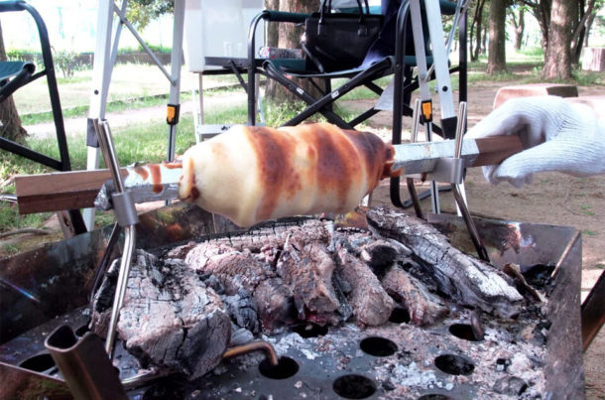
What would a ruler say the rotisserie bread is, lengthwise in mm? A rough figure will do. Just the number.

230

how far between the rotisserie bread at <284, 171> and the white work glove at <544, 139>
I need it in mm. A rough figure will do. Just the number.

404

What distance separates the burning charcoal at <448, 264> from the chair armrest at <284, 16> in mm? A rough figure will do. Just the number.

1218

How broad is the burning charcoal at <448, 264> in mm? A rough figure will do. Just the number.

63

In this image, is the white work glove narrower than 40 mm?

no

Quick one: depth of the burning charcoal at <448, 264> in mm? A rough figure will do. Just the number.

1115

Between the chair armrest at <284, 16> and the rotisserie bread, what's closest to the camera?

rotisserie bread

